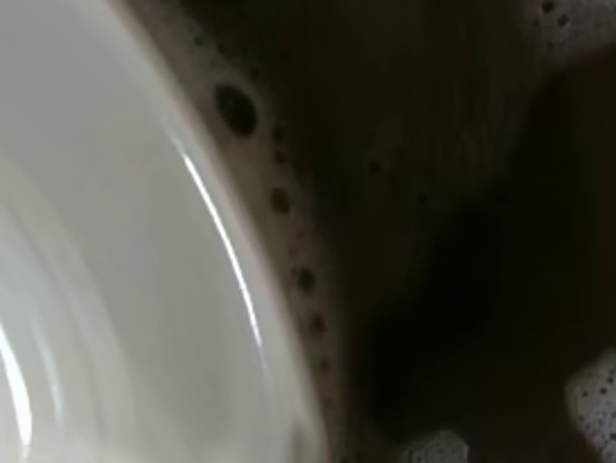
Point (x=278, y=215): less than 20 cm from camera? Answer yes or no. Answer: Yes
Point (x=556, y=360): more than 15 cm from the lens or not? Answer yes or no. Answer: No
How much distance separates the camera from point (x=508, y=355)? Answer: 8.4 cm
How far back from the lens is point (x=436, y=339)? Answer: 8.6 cm
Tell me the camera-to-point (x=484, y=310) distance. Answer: 8.3 cm
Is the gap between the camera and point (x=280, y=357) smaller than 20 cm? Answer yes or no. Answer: Yes
